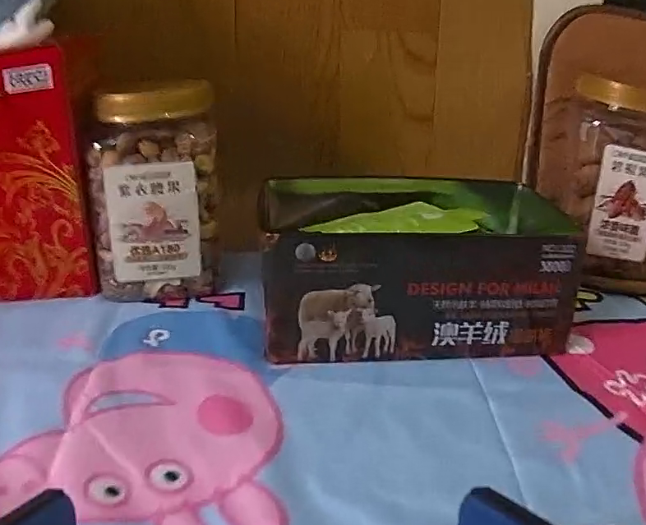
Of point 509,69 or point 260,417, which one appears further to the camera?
point 509,69

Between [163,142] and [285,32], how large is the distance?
16.5 cm

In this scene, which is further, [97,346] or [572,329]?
[572,329]

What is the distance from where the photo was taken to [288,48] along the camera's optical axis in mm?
503

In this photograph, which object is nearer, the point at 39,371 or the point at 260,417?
the point at 260,417

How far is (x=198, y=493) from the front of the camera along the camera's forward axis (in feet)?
0.870

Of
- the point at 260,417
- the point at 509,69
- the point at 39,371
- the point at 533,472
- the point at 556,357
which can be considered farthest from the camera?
the point at 509,69

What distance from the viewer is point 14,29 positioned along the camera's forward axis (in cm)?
35.7

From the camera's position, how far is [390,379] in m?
0.350

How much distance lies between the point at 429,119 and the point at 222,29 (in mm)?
198

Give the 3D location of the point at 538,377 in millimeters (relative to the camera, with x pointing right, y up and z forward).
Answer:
(133, -67, 355)

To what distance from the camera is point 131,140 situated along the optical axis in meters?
0.395

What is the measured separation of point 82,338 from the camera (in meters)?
0.379

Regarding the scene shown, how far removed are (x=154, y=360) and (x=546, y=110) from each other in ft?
1.338

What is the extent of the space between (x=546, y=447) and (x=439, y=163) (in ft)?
1.059

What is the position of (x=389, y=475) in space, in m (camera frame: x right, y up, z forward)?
(0.033, -0.101, 0.279)

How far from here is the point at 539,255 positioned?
1.144 feet

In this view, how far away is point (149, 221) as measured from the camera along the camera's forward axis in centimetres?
40.8

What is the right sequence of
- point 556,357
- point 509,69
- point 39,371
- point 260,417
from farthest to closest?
point 509,69
point 556,357
point 39,371
point 260,417

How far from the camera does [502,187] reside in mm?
454

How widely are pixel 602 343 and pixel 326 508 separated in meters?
0.242

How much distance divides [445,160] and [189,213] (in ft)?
0.853

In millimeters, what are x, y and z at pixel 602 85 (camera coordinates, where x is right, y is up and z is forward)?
(228, 151, 451)
